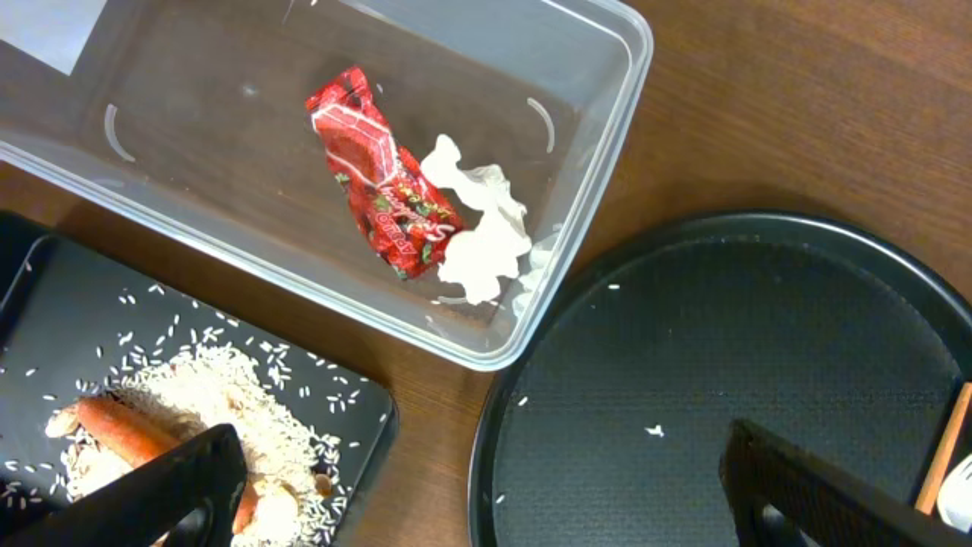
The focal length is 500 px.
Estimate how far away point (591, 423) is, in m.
0.319
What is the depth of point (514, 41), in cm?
29.9
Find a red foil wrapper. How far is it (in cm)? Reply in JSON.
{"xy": [406, 218], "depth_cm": 31.2}
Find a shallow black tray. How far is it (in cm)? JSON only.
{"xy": [757, 316], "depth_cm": 32.5}
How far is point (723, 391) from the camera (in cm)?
32.3
